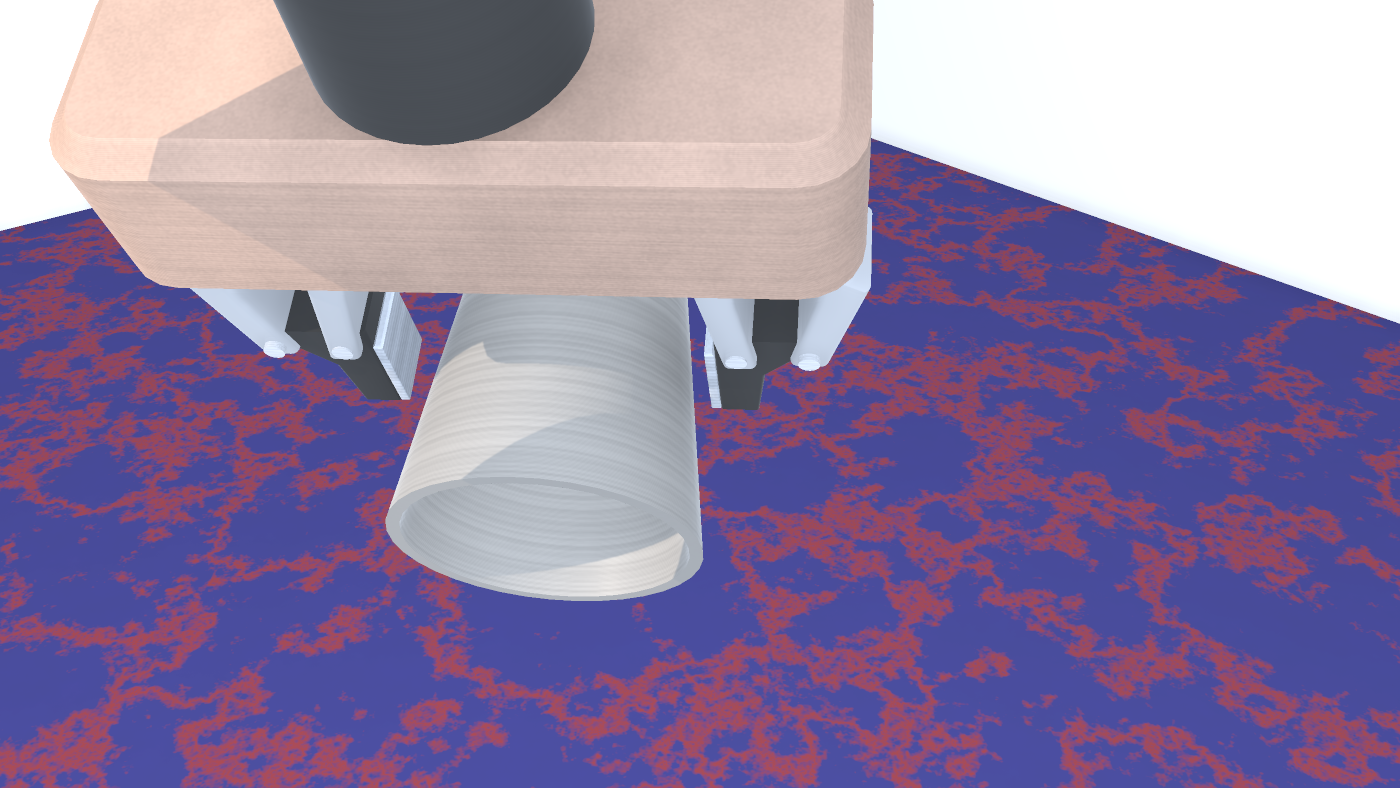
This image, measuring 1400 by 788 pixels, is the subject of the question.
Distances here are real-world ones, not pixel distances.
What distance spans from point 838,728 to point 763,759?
114mm

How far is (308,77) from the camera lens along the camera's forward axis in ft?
0.739

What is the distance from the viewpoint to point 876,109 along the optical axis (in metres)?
3.709

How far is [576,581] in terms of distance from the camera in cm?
33.4

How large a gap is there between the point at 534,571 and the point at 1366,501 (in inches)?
88.39

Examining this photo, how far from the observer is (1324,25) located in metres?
2.745

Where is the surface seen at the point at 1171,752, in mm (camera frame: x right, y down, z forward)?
(600, 456, 1779)

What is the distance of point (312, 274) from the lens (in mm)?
245

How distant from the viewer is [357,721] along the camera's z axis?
1814mm

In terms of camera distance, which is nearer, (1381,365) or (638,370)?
(638,370)

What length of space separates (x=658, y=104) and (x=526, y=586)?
15.2cm

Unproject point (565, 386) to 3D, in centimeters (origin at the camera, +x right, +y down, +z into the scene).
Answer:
(-2.8, -0.2, 28.9)

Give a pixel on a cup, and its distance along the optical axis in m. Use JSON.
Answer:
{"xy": [562, 428], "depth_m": 0.283}

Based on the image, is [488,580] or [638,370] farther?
[488,580]

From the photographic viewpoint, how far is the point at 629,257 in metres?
0.233

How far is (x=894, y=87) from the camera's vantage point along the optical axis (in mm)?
3636

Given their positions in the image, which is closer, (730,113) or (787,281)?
(730,113)
